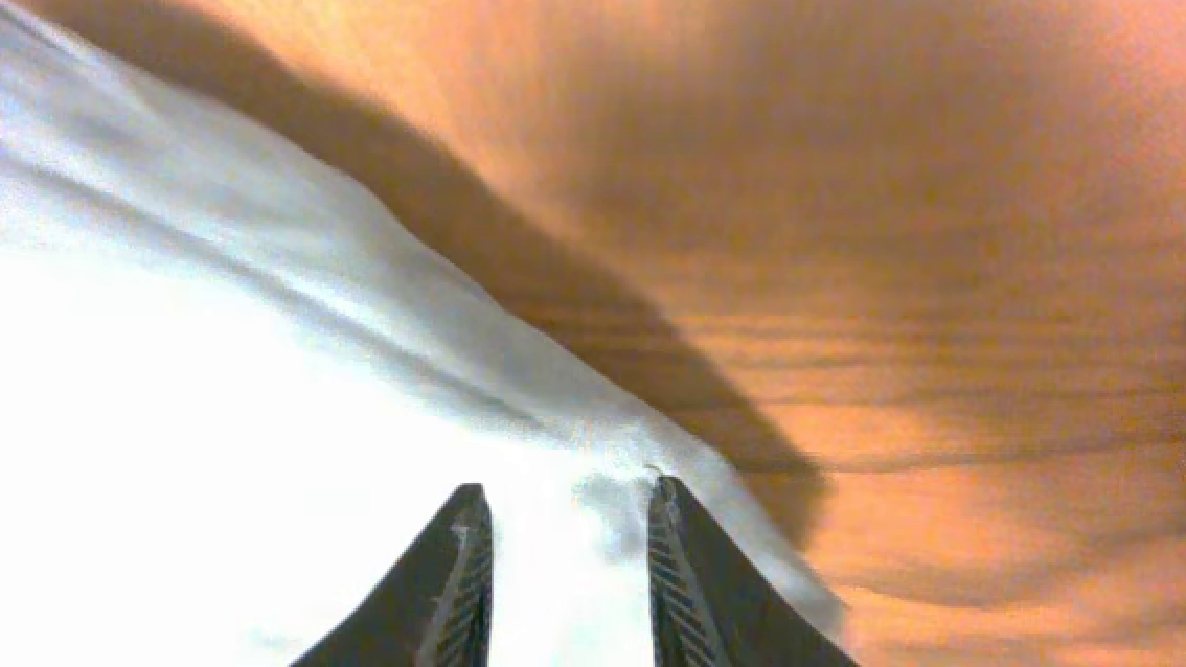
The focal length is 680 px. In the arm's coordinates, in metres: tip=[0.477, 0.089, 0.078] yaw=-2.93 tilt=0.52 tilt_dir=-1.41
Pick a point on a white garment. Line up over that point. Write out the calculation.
White garment: at (216, 377)
Spot straight below the gripper: (554, 446)
Error right in the image ≈ -0.094 m
Error up in the image ≈ 0.017 m
Image right, in the arm's axes = (cos(yaw), sin(yaw)) = (cos(-2.93), sin(-2.93)) = (-0.978, -0.210)
Image up, in the arm's axes = (-sin(yaw), cos(yaw)) = (0.210, -0.978)
Move = error right × image right + error up × image up = -0.094 × (-0.978, -0.210) + 0.017 × (0.210, -0.978) = (0.096, 0.003) m
New position = tip + move = (0.477, 0.089) + (0.096, 0.003) = (0.573, 0.092) m
Distance to move = √(0.096² + 0.003²) = 0.096 m
Lined up before the move (within 0.02 m)? 0.096 ≥ 0.02, so no
